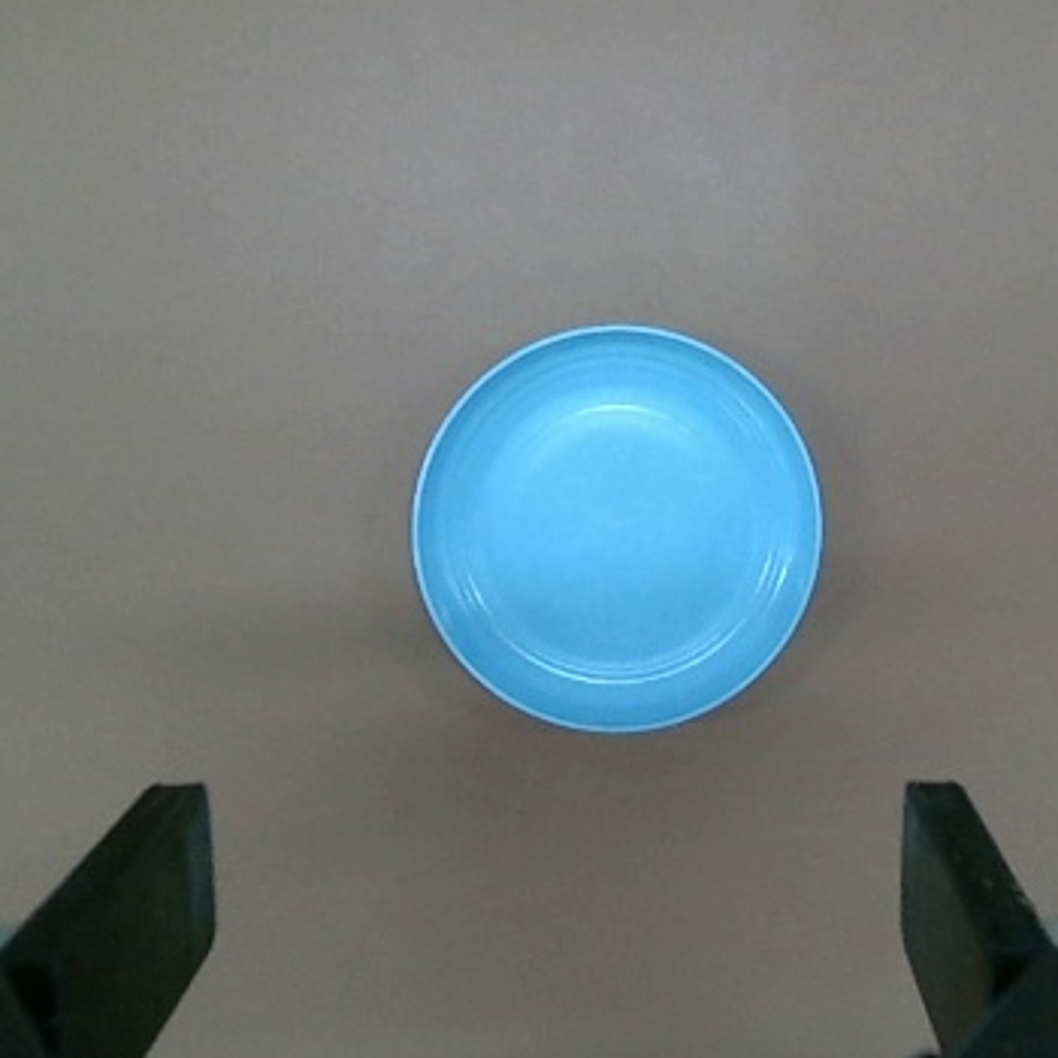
What's the z-distance of the blue plate from the camera?
Answer: The camera is 0.583 m from the blue plate.
Grasp planning: width of the blue plate?
Answer: Approximately 0.196 m.
